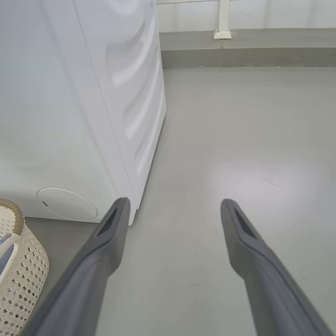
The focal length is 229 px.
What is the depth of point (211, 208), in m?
0.458
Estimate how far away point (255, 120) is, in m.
0.641
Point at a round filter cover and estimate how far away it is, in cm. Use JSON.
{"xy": [68, 204], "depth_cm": 39.1}
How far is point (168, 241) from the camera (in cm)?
41.9
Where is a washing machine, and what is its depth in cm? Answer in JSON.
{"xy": [46, 116], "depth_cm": 25.2}
